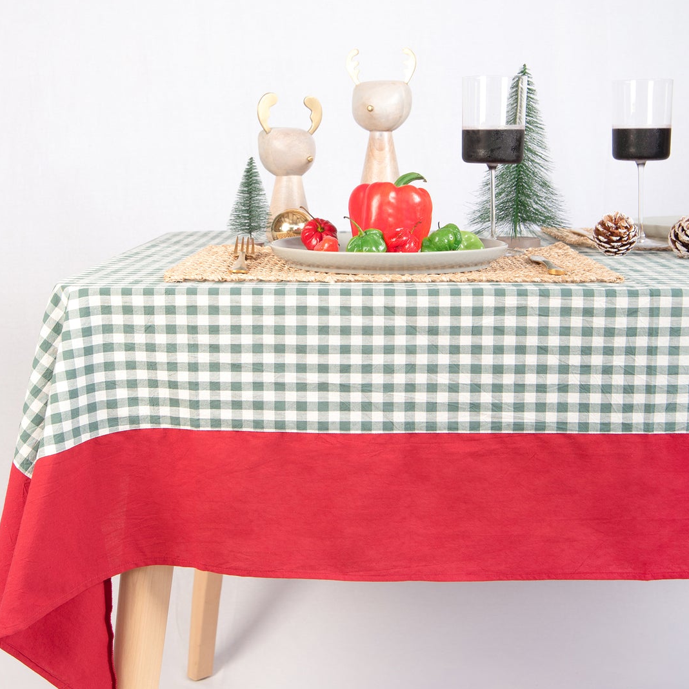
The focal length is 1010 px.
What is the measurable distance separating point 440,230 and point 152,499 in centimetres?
51

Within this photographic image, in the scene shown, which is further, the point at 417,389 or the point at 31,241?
the point at 31,241

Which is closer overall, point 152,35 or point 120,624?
point 120,624

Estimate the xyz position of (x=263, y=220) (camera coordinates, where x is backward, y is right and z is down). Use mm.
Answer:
(-1781, -142, -216)

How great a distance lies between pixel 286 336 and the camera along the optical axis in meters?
1.21

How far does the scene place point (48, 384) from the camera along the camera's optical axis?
1210 mm

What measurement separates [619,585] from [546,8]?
168 centimetres

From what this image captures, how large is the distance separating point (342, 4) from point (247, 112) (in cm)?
42

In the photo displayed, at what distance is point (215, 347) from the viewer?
1.22 metres

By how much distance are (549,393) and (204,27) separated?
219cm

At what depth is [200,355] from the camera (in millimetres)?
1219

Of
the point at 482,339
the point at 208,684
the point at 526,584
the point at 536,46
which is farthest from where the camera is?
the point at 536,46

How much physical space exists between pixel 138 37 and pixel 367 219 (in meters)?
1.88

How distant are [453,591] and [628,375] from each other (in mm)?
1256

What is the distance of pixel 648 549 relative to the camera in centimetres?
124

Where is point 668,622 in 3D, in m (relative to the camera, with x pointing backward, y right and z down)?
(-2.20, 0.70, 0.60)

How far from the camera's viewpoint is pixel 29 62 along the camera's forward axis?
3.06 m

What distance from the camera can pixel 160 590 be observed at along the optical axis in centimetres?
129

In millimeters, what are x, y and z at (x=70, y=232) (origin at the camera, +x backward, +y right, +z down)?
(-3112, -841, -343)

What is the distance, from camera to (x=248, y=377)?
1220 mm

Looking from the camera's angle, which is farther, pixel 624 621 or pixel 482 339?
pixel 624 621

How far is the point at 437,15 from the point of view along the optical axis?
302cm

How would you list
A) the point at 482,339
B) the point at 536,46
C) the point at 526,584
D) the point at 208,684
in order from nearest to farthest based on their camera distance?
the point at 482,339
the point at 208,684
the point at 526,584
the point at 536,46
